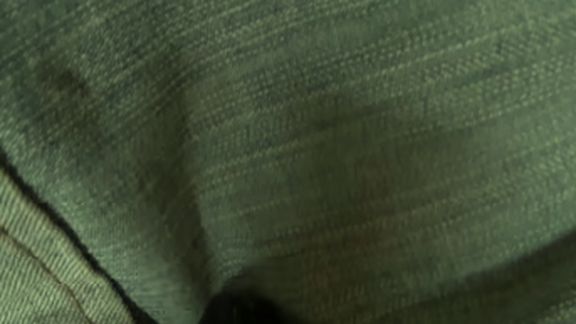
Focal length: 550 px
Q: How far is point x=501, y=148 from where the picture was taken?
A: 9 cm
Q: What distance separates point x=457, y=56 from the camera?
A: 9 cm
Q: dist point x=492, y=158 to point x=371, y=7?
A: 3 cm
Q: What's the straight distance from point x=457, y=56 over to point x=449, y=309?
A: 4 cm
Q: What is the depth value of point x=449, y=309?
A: 10 cm
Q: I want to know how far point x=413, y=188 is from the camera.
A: 9 cm
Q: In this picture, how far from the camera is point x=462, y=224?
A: 9 cm
